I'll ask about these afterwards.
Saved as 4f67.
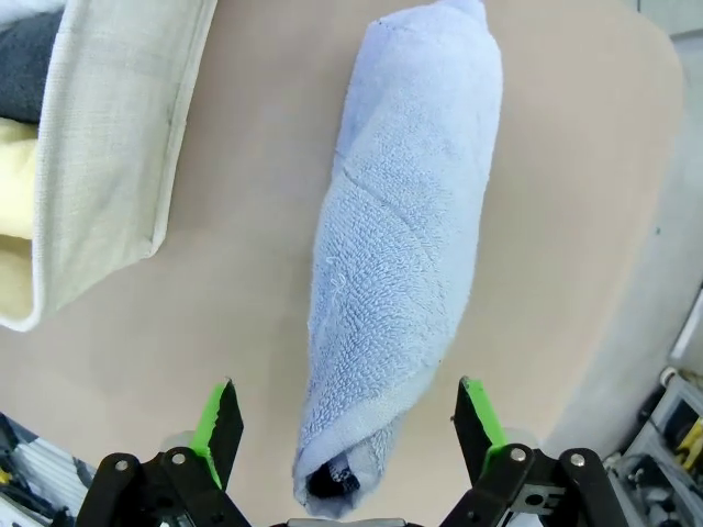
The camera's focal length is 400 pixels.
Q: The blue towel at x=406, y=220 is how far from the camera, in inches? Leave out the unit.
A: 5
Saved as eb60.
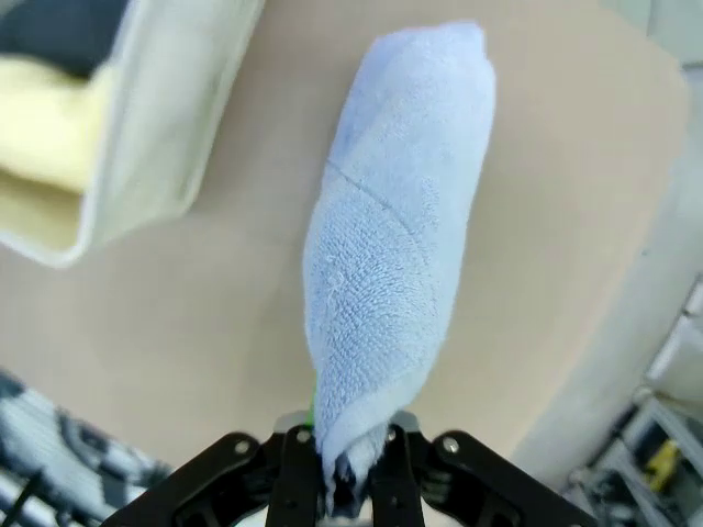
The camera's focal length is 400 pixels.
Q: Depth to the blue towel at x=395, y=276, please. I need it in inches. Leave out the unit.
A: 4
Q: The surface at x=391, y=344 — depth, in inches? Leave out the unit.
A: 4
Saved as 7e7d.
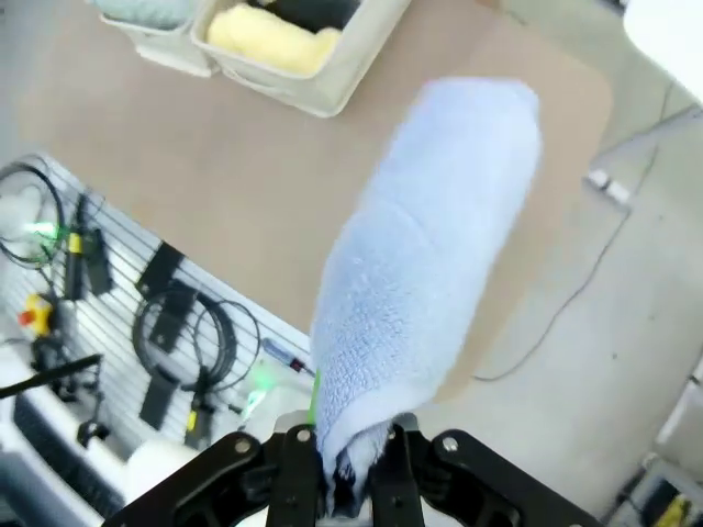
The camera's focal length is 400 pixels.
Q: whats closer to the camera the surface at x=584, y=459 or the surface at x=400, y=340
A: surface at x=400, y=340
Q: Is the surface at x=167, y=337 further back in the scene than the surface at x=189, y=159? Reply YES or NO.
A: YES
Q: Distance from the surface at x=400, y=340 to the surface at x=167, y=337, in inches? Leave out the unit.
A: 30
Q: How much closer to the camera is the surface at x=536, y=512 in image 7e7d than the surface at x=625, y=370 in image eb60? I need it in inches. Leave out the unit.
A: 52
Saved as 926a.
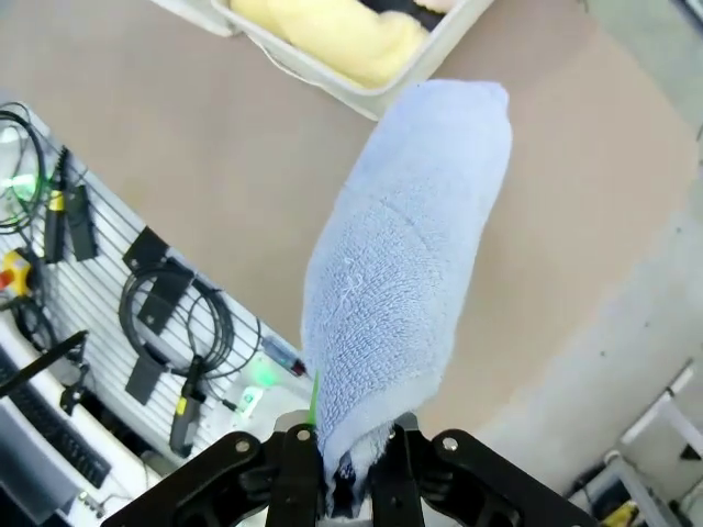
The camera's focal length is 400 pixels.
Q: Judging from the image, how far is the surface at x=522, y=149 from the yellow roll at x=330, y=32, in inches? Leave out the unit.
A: 10
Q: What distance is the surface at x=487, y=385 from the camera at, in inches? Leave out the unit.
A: 20
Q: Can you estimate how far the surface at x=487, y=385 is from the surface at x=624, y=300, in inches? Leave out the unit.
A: 49
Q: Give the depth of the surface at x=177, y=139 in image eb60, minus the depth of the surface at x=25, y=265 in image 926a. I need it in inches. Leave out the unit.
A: -18
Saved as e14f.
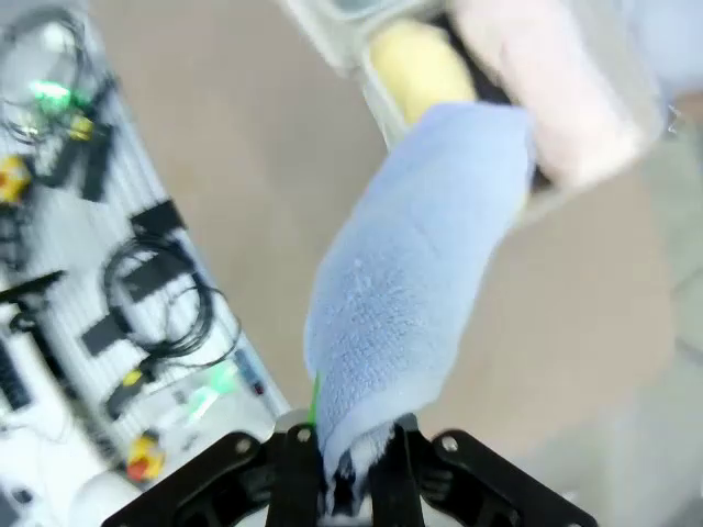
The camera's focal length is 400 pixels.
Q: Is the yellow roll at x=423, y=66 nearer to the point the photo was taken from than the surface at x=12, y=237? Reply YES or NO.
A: YES
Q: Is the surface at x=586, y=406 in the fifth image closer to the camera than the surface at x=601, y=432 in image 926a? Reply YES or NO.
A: YES
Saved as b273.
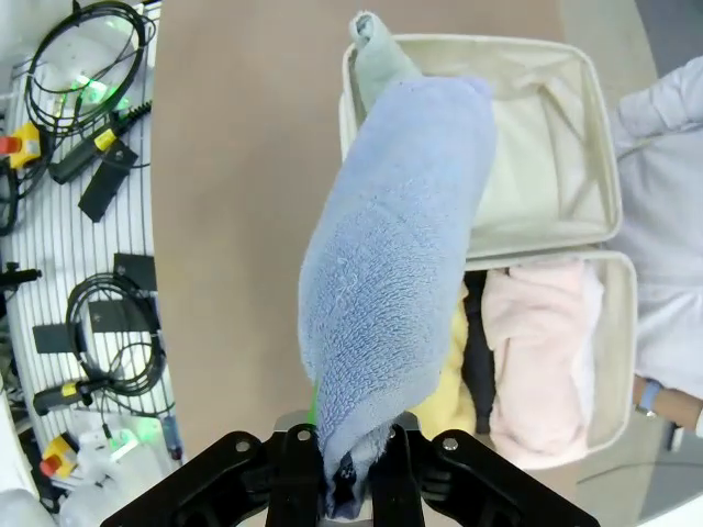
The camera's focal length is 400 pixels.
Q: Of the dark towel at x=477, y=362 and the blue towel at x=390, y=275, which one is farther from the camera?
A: dark towel
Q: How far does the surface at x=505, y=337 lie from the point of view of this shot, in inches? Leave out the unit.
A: 14
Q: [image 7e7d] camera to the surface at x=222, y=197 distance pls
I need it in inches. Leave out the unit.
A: 23
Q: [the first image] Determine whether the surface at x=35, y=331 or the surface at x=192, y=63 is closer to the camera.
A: surface at x=192, y=63
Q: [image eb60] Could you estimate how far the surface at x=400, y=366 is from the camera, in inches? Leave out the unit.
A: 4
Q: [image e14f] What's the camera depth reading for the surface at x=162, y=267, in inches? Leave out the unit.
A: 25
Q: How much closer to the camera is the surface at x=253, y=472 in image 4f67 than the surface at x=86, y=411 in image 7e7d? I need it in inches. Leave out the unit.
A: 18
